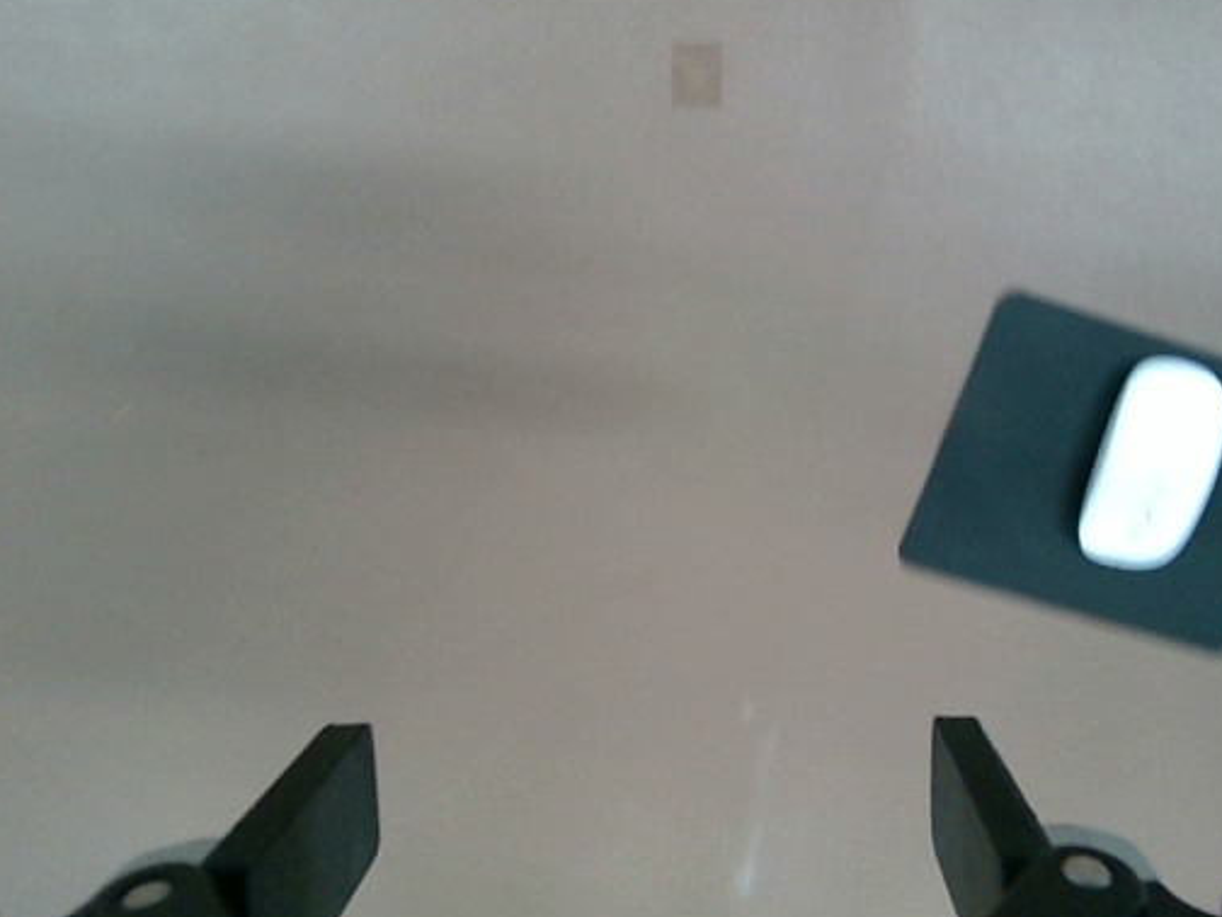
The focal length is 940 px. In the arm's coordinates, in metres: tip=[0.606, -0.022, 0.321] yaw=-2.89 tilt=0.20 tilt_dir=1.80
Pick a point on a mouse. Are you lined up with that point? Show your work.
Mouse: at (1152, 464)
Spot straight below the gripper: (699, 318)
Error right in the image ≈ 0.231 m
Error up in the image ≈ -0.077 m
Image right, in the arm's axes = (cos(yaw), sin(yaw)) = (cos(-2.89), sin(-2.89)) = (-0.969, -0.249)
Image up, in the arm's axes = (-sin(yaw), cos(yaw)) = (0.249, -0.969)
Move = error right * image right + error up * image up = 0.231 * (-0.969, -0.249) + (-0.077) * (0.249, -0.969) = (-0.243, 0.017) m
New position = tip + move = (0.606, -0.022) + (-0.243, 0.017) = (0.363, -0.005) m
Distance to move = sqrt((-0.243)^2 + 0.017^2) = 0.244 m
Lined up (within 0.02 m)? 0.244 >= 0.02, so no
